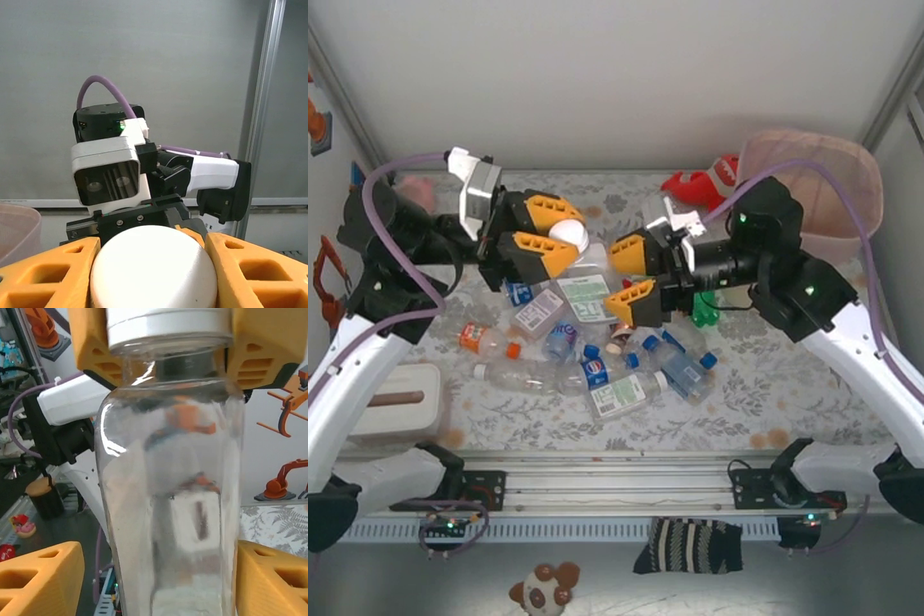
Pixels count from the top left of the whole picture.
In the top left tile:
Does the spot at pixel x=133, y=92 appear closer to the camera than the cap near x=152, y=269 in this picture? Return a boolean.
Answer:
false
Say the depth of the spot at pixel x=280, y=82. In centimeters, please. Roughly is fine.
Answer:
83
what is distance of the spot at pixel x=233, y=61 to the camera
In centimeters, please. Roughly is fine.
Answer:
78
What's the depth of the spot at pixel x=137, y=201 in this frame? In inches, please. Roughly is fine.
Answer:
8
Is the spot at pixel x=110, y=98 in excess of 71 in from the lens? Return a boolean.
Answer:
false
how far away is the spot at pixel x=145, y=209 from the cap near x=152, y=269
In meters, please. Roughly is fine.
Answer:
0.12
